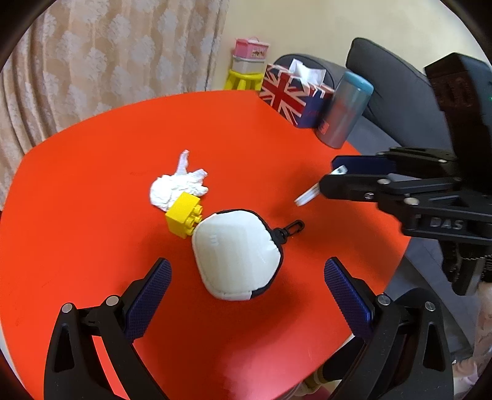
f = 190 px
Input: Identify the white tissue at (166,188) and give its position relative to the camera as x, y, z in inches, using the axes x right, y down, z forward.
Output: [-3.1, -0.8, 6.6]
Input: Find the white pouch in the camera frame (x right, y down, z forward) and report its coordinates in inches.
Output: [-0.3, 1.5, 6.4]
